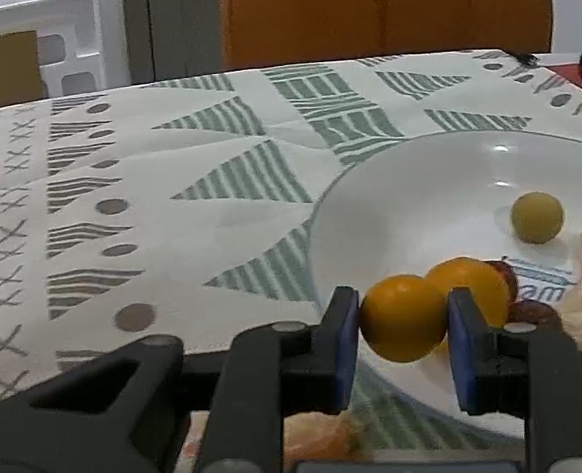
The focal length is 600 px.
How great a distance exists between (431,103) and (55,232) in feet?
0.90

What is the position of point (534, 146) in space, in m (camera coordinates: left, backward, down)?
(-0.133, -0.304, -0.049)

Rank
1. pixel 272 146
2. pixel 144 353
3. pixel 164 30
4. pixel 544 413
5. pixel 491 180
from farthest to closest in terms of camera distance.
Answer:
1. pixel 164 30
2. pixel 272 146
3. pixel 491 180
4. pixel 144 353
5. pixel 544 413

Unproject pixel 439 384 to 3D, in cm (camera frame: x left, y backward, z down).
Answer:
(-5.4, -21.7, 5.7)

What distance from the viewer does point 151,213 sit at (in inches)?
12.61

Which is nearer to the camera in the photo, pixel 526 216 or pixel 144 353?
pixel 144 353

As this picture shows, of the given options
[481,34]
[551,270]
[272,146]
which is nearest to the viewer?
[551,270]

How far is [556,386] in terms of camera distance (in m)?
0.08

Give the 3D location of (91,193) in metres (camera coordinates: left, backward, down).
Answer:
(0.119, -0.337, -0.022)

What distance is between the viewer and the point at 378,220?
27.6 cm

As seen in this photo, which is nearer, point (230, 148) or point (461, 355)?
point (461, 355)

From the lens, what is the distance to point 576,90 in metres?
0.41

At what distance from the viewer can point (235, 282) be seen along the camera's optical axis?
0.27 metres

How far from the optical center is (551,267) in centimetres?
27.0

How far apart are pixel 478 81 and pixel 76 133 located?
318mm

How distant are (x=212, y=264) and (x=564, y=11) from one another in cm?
111.4

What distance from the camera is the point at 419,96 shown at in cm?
42.1

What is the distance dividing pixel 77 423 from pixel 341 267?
0.18 meters

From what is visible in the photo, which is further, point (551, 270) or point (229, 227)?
point (229, 227)

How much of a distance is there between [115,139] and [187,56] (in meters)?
1.34

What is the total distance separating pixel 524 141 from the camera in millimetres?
306

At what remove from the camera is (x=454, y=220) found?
0.969 feet

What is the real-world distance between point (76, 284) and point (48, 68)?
145.6 cm
